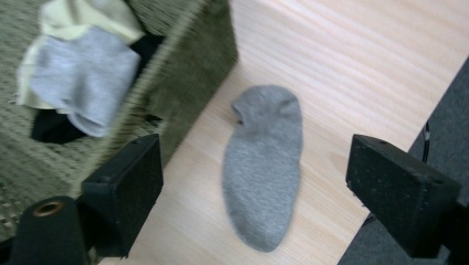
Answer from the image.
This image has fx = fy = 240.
how wide would u say the grey sock at (263, 163) is
3.0 inches

